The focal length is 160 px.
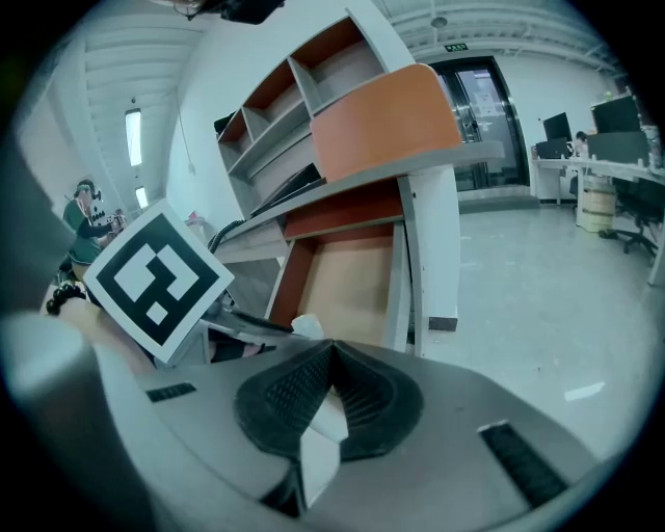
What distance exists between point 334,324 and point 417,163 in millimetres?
230

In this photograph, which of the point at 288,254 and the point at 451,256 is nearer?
the point at 288,254

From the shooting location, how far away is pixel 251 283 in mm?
846

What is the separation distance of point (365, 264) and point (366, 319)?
8.7cm

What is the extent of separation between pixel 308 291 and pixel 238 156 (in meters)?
0.939

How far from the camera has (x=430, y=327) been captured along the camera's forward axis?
673 millimetres

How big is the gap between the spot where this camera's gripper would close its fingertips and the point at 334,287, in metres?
0.157

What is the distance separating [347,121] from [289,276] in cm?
23.8

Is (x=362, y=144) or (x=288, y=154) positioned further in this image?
(x=288, y=154)

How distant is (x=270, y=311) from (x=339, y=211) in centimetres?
18.8

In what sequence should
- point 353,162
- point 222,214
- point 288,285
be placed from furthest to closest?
point 222,214, point 288,285, point 353,162

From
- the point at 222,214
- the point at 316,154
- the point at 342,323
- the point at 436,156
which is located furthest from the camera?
the point at 222,214

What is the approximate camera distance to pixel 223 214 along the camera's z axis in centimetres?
115.3

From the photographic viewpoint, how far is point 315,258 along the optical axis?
31.3 cm

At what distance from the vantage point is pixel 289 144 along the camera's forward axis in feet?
1.910

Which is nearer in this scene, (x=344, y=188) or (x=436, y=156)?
(x=436, y=156)

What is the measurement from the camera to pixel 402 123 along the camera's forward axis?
10.1cm

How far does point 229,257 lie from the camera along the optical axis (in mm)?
475

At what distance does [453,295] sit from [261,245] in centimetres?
74.8

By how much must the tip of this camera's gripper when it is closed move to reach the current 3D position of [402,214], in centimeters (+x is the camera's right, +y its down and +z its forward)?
(8.2, -10.5, 5.5)

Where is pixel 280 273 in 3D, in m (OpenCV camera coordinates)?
(-0.094, 0.022, 0.256)

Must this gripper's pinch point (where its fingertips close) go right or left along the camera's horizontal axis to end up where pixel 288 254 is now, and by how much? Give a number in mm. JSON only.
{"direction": "left", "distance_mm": 76}

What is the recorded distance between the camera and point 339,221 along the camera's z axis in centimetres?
21.1

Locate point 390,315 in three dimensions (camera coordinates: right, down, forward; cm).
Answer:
(5.4, 5.4, 14.4)

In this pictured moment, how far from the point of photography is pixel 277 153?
627 millimetres

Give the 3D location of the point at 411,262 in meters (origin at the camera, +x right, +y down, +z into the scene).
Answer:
(0.095, 0.002, 0.181)

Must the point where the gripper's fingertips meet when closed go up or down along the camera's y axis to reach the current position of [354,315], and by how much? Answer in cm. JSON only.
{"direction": "down", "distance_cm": 2.9}
